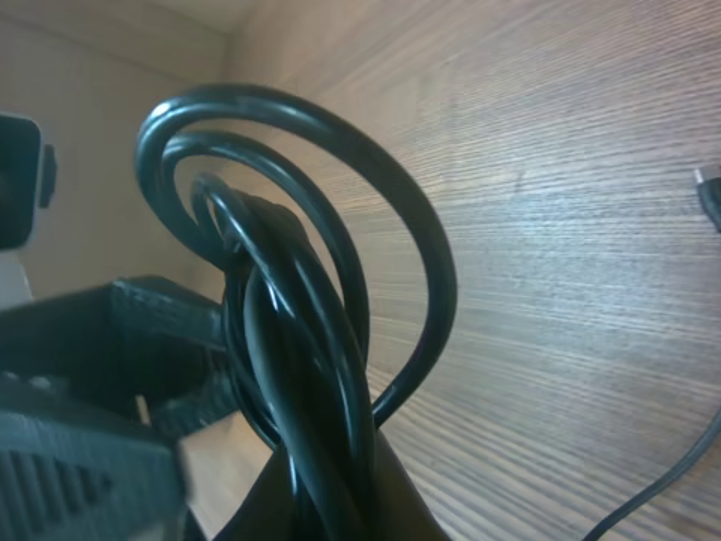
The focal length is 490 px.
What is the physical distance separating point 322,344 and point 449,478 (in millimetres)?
246

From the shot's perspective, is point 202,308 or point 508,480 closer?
point 202,308

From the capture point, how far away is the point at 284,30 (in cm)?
63.3

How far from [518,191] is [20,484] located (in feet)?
0.831

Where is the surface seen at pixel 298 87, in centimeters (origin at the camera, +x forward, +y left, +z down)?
(56.5, 7.3, -21.3)

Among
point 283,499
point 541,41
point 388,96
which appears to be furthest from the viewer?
point 388,96

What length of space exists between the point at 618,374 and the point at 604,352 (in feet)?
0.036

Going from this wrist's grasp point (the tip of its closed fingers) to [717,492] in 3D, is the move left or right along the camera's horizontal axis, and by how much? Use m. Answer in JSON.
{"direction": "right", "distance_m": 0.133}

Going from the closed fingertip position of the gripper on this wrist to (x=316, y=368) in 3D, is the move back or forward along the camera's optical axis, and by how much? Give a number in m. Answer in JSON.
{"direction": "back", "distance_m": 0.019}

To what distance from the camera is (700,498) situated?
184 mm

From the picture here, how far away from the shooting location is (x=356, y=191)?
16.52 inches

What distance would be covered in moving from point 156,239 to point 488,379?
0.731 m

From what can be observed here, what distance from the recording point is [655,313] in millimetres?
205

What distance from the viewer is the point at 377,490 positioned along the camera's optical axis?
65 millimetres

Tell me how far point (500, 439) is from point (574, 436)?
4.3 cm

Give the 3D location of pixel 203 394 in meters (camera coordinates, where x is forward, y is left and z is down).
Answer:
(0.174, 0.057, 0.045)

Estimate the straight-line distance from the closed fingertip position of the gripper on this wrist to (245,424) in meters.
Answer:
0.501

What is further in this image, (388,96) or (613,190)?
(388,96)

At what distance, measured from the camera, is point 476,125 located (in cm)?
30.9

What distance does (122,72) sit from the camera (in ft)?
2.640

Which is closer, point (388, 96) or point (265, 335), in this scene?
point (265, 335)

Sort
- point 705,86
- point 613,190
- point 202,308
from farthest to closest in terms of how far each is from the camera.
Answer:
point 613,190 > point 705,86 > point 202,308

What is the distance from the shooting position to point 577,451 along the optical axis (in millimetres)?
225

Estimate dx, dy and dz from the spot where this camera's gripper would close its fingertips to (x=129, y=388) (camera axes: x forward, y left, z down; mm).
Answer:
(83, 82, 9)

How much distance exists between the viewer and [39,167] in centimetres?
15.3

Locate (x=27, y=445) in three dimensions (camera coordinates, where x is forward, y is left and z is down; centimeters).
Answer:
(9.2, 6.5, 3.4)

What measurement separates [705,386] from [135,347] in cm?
21.3
